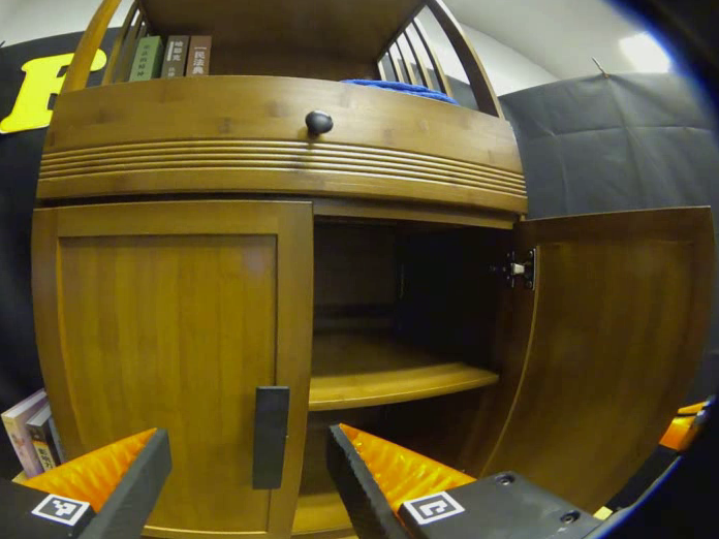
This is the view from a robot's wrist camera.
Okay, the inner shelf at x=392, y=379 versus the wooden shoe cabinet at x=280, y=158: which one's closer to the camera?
wooden shoe cabinet

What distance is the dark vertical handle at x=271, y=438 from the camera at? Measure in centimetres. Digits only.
26.4

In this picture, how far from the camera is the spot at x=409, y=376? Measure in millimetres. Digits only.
417

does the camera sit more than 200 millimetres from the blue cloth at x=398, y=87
Yep.

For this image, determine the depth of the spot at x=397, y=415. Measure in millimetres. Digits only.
689

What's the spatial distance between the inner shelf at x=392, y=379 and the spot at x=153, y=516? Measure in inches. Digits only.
15.1

